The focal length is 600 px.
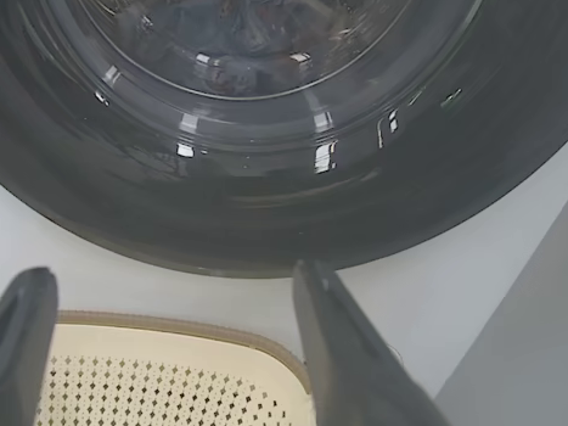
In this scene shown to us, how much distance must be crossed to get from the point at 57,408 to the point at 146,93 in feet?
0.997

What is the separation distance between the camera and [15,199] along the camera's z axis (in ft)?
1.440

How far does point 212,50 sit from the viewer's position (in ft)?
1.392

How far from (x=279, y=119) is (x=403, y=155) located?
9.2 cm

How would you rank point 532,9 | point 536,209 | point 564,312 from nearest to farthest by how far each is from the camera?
point 532,9, point 536,209, point 564,312

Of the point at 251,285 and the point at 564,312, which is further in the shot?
the point at 564,312

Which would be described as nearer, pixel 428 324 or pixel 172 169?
pixel 172 169

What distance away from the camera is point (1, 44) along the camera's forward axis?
354 millimetres

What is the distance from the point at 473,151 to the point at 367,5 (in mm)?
123

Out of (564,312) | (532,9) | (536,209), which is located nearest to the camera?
(532,9)

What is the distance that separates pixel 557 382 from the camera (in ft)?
2.636

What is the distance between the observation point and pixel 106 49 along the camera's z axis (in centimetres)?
40.2

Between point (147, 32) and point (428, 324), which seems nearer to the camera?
point (147, 32)

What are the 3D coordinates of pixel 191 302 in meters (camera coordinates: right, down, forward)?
(-0.081, 0.080, 0.523)

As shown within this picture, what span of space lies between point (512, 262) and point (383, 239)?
0.150m

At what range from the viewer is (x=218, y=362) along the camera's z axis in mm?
535

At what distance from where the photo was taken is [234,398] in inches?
21.84

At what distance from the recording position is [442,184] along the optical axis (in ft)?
1.406

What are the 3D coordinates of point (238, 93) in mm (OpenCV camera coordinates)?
(-33, -89, 439)

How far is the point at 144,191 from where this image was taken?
0.417 m

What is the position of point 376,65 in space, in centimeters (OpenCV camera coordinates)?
(6.6, -10.6, 43.2)

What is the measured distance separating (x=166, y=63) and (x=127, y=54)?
3.0 centimetres

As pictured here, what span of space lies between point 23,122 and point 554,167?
0.393m
